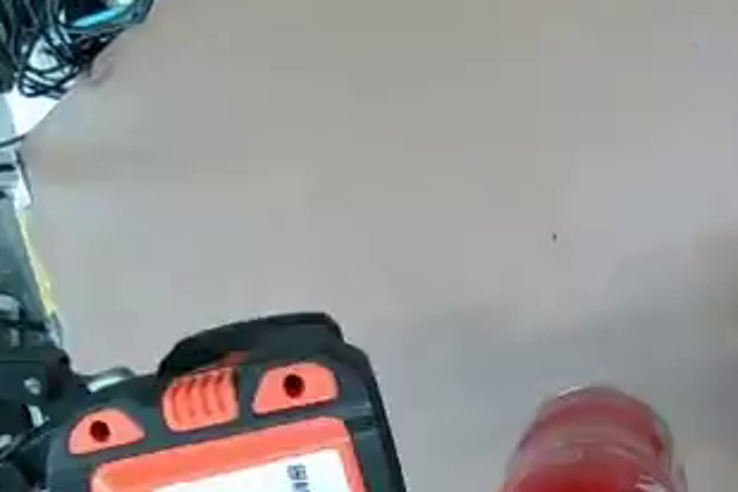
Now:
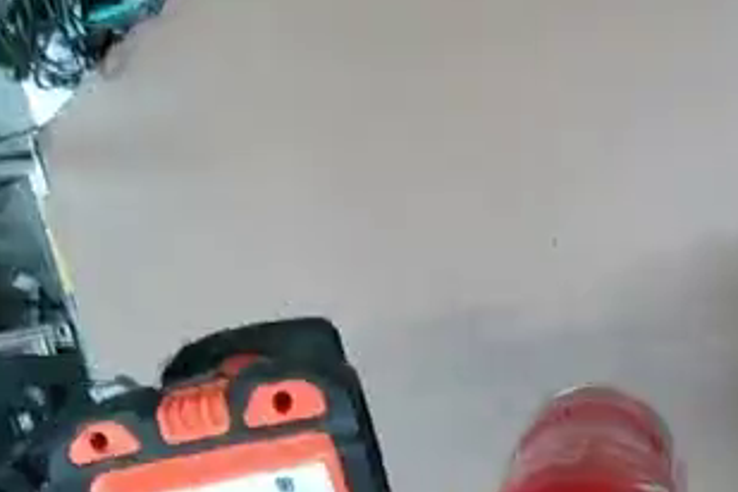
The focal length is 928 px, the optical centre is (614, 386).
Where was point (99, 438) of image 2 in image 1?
[99, 427]
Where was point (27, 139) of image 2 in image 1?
[9, 150]
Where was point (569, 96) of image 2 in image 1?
[569, 91]
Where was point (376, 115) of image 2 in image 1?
[369, 116]
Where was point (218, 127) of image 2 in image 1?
[207, 132]
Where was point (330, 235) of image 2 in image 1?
[322, 239]
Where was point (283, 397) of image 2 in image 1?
[293, 381]
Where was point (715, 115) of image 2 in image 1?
[719, 107]
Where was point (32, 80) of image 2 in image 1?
[15, 89]
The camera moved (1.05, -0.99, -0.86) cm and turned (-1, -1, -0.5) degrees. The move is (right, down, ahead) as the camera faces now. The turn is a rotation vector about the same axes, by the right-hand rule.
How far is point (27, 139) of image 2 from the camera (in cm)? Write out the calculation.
In image 1: (9, 150)
Lens distortion: too large to triangulate
Estimated depth: about 118.4 cm
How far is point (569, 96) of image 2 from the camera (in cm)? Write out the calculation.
In image 1: (569, 91)
Lens distortion: small
Without the rotation = (569, 91) rotated by (1, 1, 0.5) degrees = (588, 73)
Parallax in y = 73 - 96 = -23 px
Pixels from centre = 73 - 386 = -313 px
Depth = (focal length * move down - pixels from centre * move ahead) / parallax = (928 * (-0.99) - (-313) * (-0.86)) / (-23) = (-918.72 - 269.18) / (-23) = -1187.9 / (-23) = 51.6 cm
